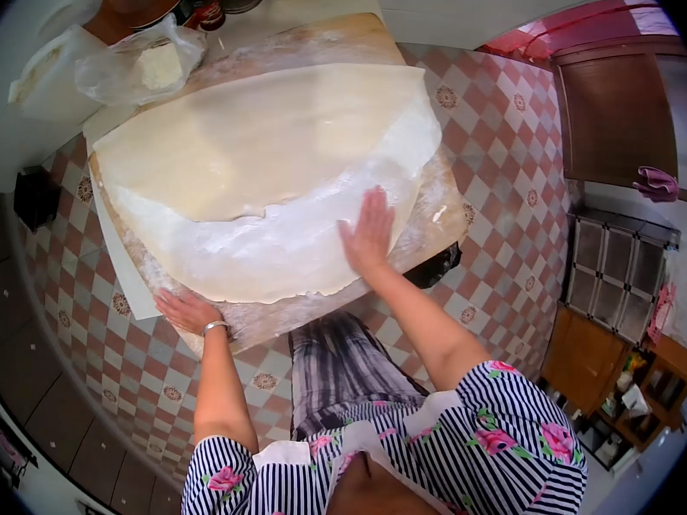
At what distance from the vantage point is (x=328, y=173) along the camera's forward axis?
1.612ft

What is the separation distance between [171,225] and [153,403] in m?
1.43

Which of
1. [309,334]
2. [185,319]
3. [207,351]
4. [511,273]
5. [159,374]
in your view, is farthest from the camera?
[511,273]

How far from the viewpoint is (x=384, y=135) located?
0.49m

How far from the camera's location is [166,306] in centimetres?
48.0

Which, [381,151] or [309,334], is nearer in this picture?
[381,151]

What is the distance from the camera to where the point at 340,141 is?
478 mm

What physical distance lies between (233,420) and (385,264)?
1.243 feet

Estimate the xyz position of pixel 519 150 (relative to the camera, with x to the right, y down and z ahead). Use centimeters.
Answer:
(107.7, -62.7, 123.8)

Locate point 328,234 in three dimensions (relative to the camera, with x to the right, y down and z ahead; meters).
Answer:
(-0.030, -0.046, 0.524)

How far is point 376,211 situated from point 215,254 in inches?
13.06

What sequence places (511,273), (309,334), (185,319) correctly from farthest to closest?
(511,273) → (309,334) → (185,319)

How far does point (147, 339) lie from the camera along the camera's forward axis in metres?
1.03

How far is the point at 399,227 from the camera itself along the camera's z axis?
1.835ft

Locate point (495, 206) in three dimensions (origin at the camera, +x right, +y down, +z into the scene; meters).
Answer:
(0.865, -0.277, 1.301)

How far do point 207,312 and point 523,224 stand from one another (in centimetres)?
173.9

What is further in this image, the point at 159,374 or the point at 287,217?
the point at 159,374

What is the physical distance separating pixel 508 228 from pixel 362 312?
3.366 ft

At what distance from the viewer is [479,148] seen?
117.3 centimetres

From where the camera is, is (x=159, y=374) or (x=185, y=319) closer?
(x=185, y=319)

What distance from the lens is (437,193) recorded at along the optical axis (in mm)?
560

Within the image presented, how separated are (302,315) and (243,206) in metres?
0.26

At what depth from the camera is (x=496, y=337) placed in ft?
5.33
